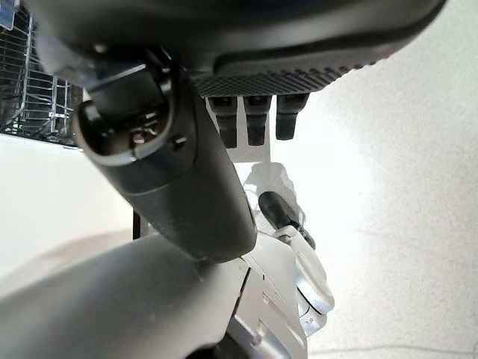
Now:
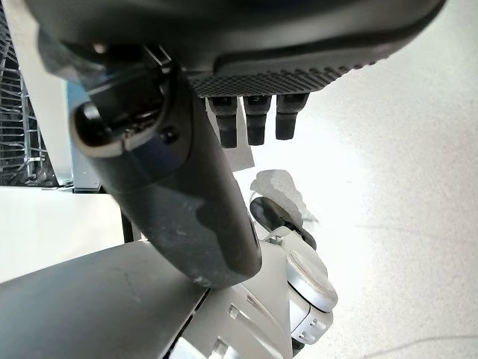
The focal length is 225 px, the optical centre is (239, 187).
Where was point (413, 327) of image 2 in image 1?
[391, 338]
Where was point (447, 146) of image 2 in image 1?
[465, 176]
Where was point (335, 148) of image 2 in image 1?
[355, 157]
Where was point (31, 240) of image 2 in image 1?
[50, 197]
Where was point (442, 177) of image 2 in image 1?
[453, 205]
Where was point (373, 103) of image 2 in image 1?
[403, 119]
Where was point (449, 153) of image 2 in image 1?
[466, 183]
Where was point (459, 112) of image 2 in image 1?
out of view
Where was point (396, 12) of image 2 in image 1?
on the gripper
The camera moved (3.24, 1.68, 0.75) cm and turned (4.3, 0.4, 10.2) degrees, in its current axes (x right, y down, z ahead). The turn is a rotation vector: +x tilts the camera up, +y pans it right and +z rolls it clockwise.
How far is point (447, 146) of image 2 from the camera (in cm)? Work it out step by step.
Match in image 1: (465, 176)
Lens distortion: small
With the camera's turn undone = (465, 176) rotated by (-4.3, -0.4, -10.2) degrees = (456, 154)
Shift in x = 456 − 447 = 9 px, too small to triangulate
Estimated depth ≈ 56.3 cm
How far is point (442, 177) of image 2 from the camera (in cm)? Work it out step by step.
Match in image 1: (453, 205)
Lens distortion: small
With the camera's turn undone = (453, 205) rotated by (-4.3, -0.4, -10.2) degrees = (452, 184)
Shift in x = 452 − 442 = 10 px
Pixels from centre = 452 − 239 = 213 px
Depth = (focal length × move right − pixels from centre × move ahead) ÷ shift = (225 × 3.24 − 213 × 0.75) ÷ 10 = (729 − 159.75) ÷ 10 = 569.25 ÷ 10 = 56.9 cm
